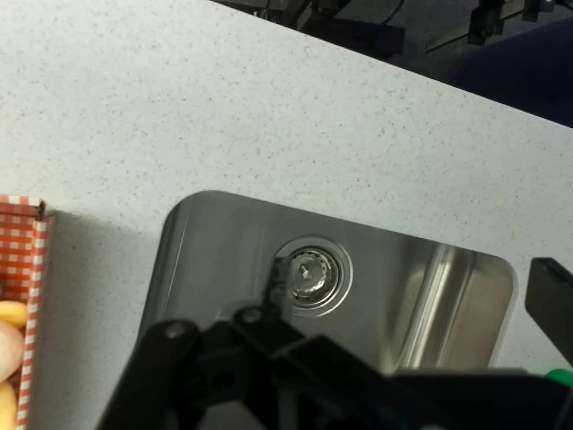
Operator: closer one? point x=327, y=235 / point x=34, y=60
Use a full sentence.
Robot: Between point x=327, y=235 and point x=34, y=60, the one closer to the camera is point x=34, y=60.
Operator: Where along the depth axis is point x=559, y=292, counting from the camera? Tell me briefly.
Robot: The image puts point x=559, y=292 at a depth of 130 millimetres.
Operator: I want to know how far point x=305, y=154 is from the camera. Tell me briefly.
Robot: Measured from the camera, point x=305, y=154 is 408 millimetres away.
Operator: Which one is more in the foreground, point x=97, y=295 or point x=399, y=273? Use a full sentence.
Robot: Measured from the camera, the closer of point x=97, y=295 and point x=399, y=273 is point x=97, y=295.
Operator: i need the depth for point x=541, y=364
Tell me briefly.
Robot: From the lens, point x=541, y=364 is about 494 millimetres away.
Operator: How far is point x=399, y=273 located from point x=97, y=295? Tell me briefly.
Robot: The straight-line distance between point x=399, y=273 and point x=97, y=295 is 389 millimetres.
